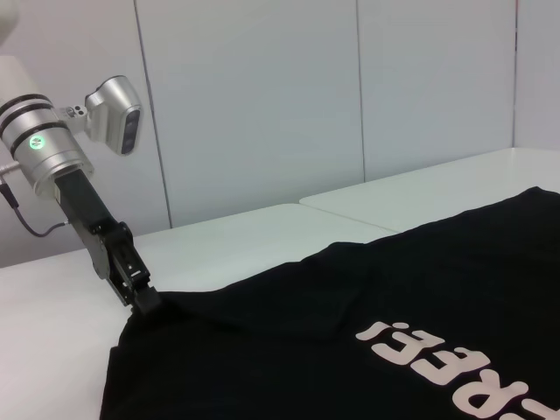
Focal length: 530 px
The distance between the lens and the cloth near x=350, y=350 is seventeen inches.
Along the camera's viewing axis, the surface at x=435, y=134 is forty-four inches out.
The camera's distance to the surface at x=493, y=95 is greater than its distance to the pale panelled wall near x=262, y=105 by nine inches.
Between the surface at x=458, y=245 and the surface at x=469, y=297, the one that lies farther from the camera is the surface at x=458, y=245.
The scene depth at the surface at x=512, y=42 is forty-five inches.
Comparing how far the surface at x=445, y=117 and the surface at x=343, y=203 are from the camera, the nearer is the surface at x=343, y=203.
Measured in 3D, the distance from the pale panelled wall near x=262, y=105 to the cloth near x=350, y=350 is twenty-three inches.
Between the surface at x=458, y=245 and the surface at x=343, y=203, the distance is eleven inches.
